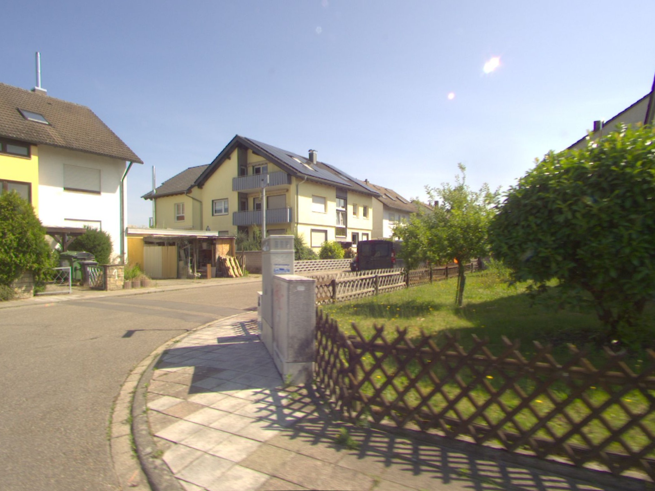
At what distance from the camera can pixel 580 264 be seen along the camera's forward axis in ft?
15.6

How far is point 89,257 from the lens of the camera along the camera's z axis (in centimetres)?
1790

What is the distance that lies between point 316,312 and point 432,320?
3462 mm

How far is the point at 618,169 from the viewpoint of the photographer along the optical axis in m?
4.54

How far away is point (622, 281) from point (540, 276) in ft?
2.54

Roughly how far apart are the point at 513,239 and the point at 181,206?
3544 cm

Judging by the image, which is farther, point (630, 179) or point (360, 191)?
point (360, 191)

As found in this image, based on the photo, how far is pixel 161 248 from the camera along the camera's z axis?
2334cm

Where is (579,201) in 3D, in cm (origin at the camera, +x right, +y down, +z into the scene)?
(279, -47, 463)

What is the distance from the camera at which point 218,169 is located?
35412 millimetres

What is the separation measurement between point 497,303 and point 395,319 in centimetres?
362

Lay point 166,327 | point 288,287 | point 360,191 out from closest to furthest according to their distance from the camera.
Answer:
point 288,287 < point 166,327 < point 360,191

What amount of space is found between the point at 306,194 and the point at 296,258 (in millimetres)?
27016

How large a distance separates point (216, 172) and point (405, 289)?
85.5 feet

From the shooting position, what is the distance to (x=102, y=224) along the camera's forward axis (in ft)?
72.9

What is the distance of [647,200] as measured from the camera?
4283 mm

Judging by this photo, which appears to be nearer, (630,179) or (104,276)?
(630,179)

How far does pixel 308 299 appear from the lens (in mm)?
4293

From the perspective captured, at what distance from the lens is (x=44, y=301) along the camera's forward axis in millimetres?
12352

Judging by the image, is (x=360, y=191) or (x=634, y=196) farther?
(x=360, y=191)

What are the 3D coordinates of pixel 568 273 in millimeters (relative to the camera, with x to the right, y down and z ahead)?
(2619, 297, 4522)

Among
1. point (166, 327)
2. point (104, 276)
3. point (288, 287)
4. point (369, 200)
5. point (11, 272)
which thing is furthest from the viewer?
point (369, 200)

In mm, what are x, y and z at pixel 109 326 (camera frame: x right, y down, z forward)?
(-4423, 1574, 7902)
